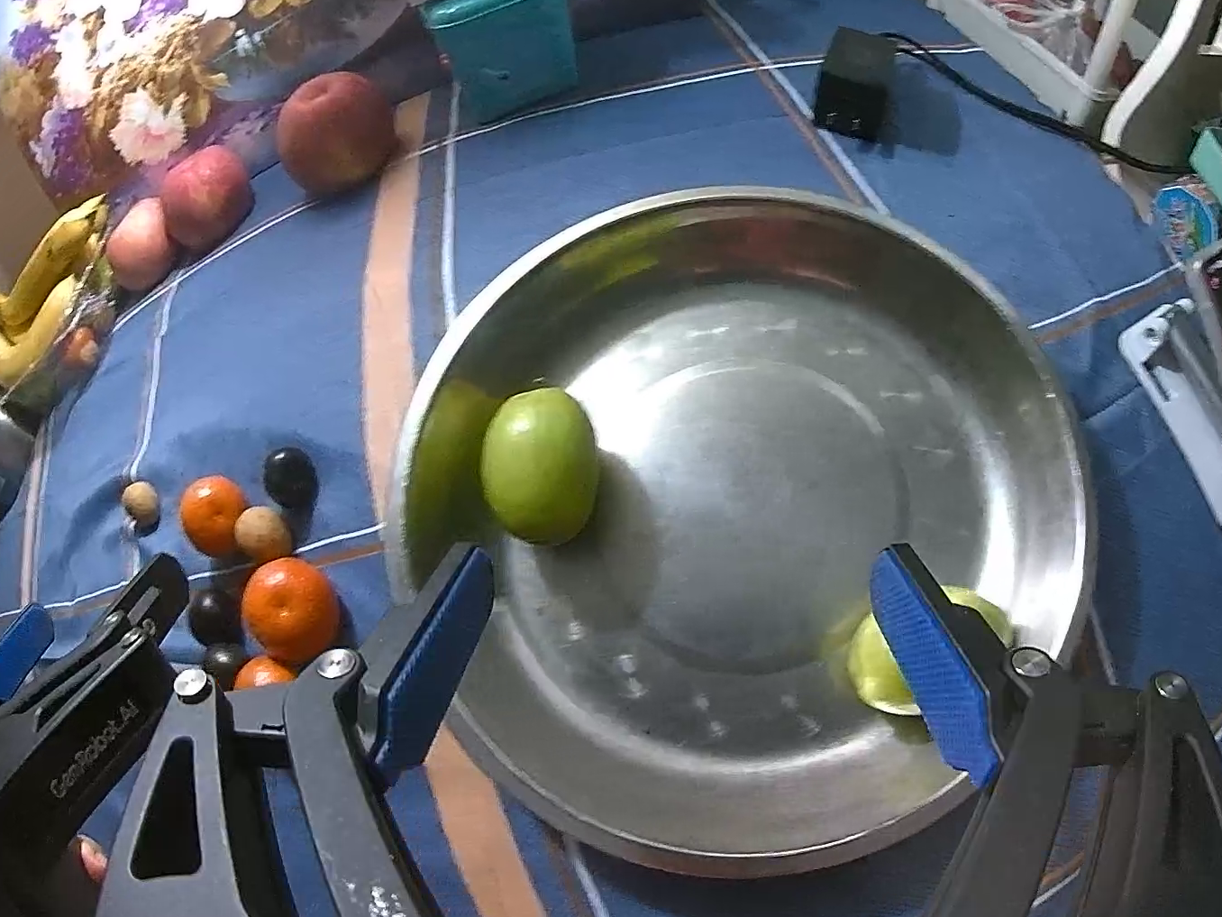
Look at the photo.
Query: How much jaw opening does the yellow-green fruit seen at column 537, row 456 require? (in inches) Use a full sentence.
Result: Edge to edge, the yellow-green fruit seen at column 537, row 456 spans 1.5 inches.
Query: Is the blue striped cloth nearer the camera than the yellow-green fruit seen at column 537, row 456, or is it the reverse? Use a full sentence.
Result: Of the two, the blue striped cloth and the yellow-green fruit seen at column 537, row 456, the one nearest the camera is the yellow-green fruit.
